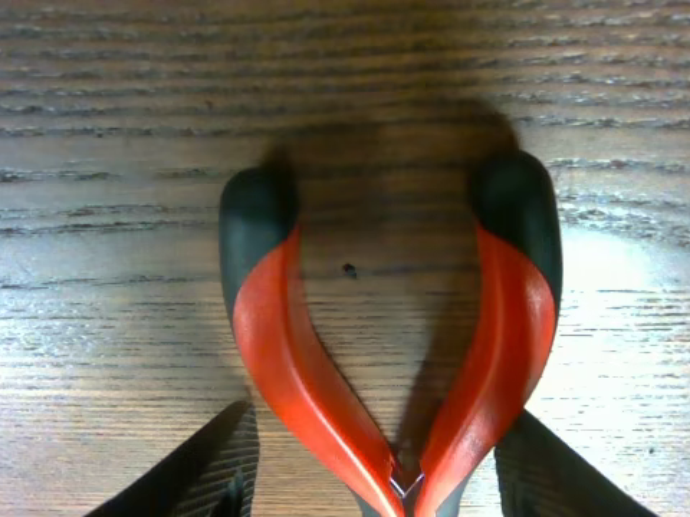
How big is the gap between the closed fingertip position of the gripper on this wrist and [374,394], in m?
0.007

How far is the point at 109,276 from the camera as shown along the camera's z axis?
85 millimetres

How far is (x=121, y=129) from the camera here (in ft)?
0.233

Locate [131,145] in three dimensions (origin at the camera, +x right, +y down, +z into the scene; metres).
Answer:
(-0.032, -0.017, 0.072)

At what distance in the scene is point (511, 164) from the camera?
6.0 cm

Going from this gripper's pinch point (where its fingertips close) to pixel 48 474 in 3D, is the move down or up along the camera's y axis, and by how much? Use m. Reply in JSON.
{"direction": "down", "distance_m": 0.018}

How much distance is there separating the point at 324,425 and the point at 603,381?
0.055m

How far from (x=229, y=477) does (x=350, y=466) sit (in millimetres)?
22

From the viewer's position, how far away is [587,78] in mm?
61

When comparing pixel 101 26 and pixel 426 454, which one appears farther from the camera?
pixel 426 454

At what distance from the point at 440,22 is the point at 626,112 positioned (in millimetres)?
29

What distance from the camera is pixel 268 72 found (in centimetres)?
6.5

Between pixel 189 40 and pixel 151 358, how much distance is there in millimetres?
61

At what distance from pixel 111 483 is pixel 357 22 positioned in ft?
0.391

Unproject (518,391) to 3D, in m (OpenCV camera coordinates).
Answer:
(0.028, 0.022, 0.074)

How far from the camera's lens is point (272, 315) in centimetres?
7.0

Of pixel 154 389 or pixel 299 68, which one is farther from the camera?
pixel 154 389

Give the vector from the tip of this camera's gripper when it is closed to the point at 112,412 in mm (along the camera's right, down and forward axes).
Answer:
(-56, -1, 9)

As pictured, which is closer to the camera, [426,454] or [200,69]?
[200,69]

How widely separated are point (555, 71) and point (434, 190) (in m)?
0.023

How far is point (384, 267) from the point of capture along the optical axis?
0.260 ft

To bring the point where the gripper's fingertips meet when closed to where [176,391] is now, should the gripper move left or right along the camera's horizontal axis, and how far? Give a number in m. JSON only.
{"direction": "left", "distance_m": 0.041}

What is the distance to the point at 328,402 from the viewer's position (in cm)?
8.2

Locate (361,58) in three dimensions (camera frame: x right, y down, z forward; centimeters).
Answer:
(0.2, -2.7, 6.3)

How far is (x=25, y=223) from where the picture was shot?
8.1 centimetres
